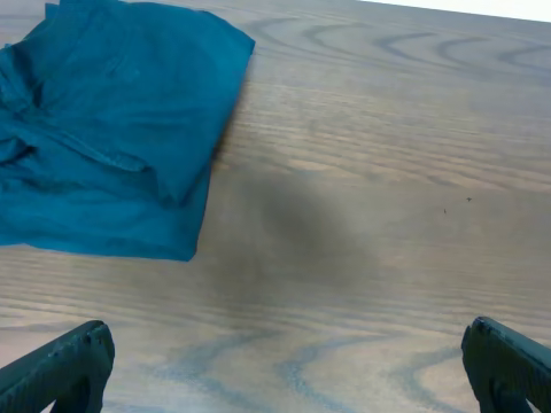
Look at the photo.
Estimate the distance between the camera and pixel column 29, row 392. Reply in plain English.
About 70 mm from the camera.
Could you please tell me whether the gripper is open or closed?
The gripper is open.
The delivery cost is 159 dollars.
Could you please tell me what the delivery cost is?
The delivery cost is 159 dollars.
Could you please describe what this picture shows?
A piece of teal-blue fabric lies on a wooden surface with visible grain, with two dark gripper fingers at the lower corners of the view.
What's the depth of pixel column 382, row 170 in this frame? Reply in plain English.
It's about 451 mm away.
If I'm looking through this camera, how far away is pixel column 124, row 380? Reply in plain English.
Estimated at 331 mm.
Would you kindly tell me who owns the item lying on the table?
I'm sorry, but I can't tell who owns it from the photo.
In this image, which is closer: the blue garment @ column 126, row 126 or pixel column 435, row 129? Reply in plain English.
It's the blue garment @ column 126, row 126.
